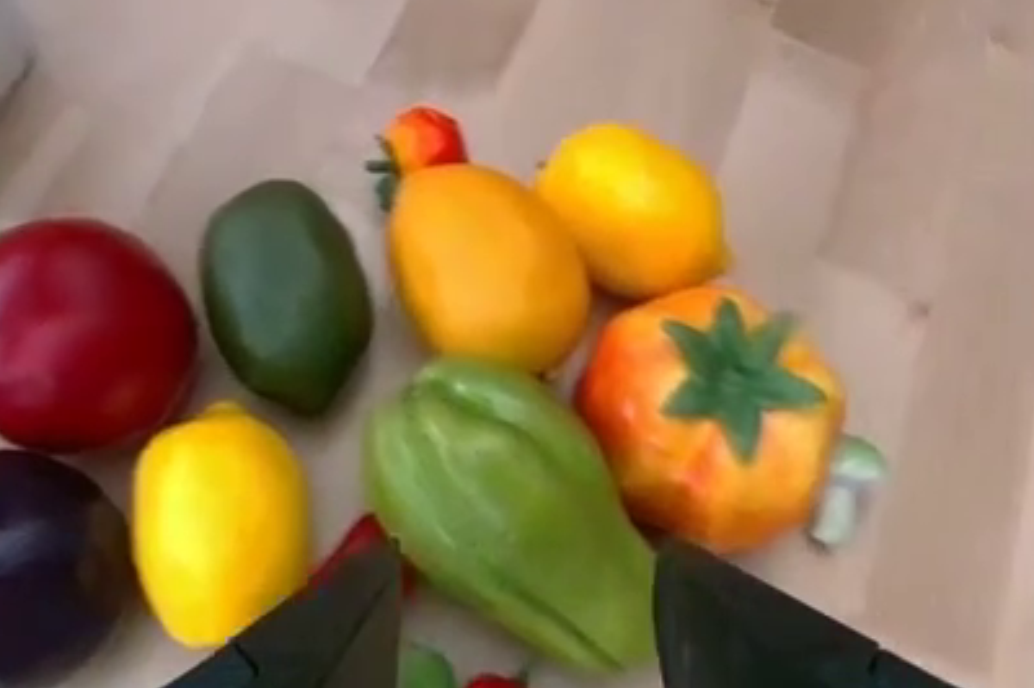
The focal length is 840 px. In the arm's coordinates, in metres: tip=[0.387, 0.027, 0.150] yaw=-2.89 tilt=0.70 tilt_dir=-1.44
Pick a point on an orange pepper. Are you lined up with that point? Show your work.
Orange pepper: at (712, 417)
Spot straight below the gripper: (447, 659)
Error right in the image ~ 0.070 m
Error up in the image ~ 0.062 m
Image right, in the arm's axes = (cos(yaw), sin(yaw)) = (cos(-2.89), sin(-2.89)) = (-0.969, -0.249)
Image up, in the arm's axes = (-sin(yaw), cos(yaw)) = (0.249, -0.969)
Move = error right * image right + error up * image up = 0.070 * (-0.969, -0.249) + 0.062 * (0.249, -0.969) = (-0.052, -0.078) m
Target = tip + move = (0.387, 0.027) + (-0.052, -0.078) = (0.335, -0.051) m
Distance to move = sqrt((-0.052)**2 + (-0.078)**2) = 0.094 m
Lined up (within 0.02 m)? 0.094 >= 0.02, so no
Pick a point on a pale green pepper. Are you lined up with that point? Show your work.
Pale green pepper: at (507, 508)
Spot straight below the gripper: (447, 659)
Error right in the image ~ 0.010 m
Error up in the image ~ 0.032 m
Image right, in the arm's axes = (cos(yaw), sin(yaw)) = (cos(-2.89), sin(-2.89)) = (-0.969, -0.249)
Image up, in the arm's axes = (-sin(yaw), cos(yaw)) = (0.249, -0.969)
Move = error right * image right + error up * image up = 0.010 * (-0.969, -0.249) + 0.032 * (0.249, -0.969) = (-0.002, -0.033) m
Target = tip + move = (0.387, 0.027) + (-0.002, -0.033) = (0.385, -0.006) m
Distance to move = sqrt((-0.002)**2 + (-0.033)**2) = 0.033 m
Lined up (within 0.02 m)? 0.033 >= 0.02, so no
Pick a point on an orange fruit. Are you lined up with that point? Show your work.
Orange fruit: at (484, 262)
Spot straight below the gripper: (447, 659)
Error right in the image ~ 0.007 m
Error up in the image ~ 0.110 m
Image right, in the arm's axes = (cos(yaw), sin(yaw)) = (cos(-2.89), sin(-2.89)) = (-0.969, -0.249)
Image up, in the arm's axes = (-sin(yaw), cos(yaw)) = (0.249, -0.969)
Move = error right * image right + error up * image up = 0.007 * (-0.969, -0.249) + 0.110 * (0.249, -0.969) = (0.021, -0.108) m
Target = tip + move = (0.387, 0.027) + (0.021, -0.108) = (0.408, -0.081) m
Distance to move = sqrt(0.021**2 + (-0.108)**2) = 0.110 m
Lined up (within 0.02 m)? 0.110 >= 0.02, so no
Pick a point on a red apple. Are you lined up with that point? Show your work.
Red apple: at (68, 334)
Spot straight below the gripper: (447, 659)
Error right in the image ~ -0.107 m
Error up in the image ~ 0.081 m
Image right, in the arm's axes = (cos(yaw), sin(yaw)) = (cos(-2.89), sin(-2.89)) = (-0.969, -0.249)
Image up, in the arm's axes = (-sin(yaw), cos(yaw)) = (0.249, -0.969)
Move = error right * image right + error up * image up = -0.107 * (-0.969, -0.249) + 0.081 * (0.249, -0.969) = (0.124, -0.052) m
Target = tip + move = (0.387, 0.027) + (0.124, -0.052) = (0.511, -0.025) m
Distance to move = sqrt(0.124**2 + (-0.052)**2) = 0.134 m
Lined up (within 0.02 m)? 0.134 >= 0.02, so no
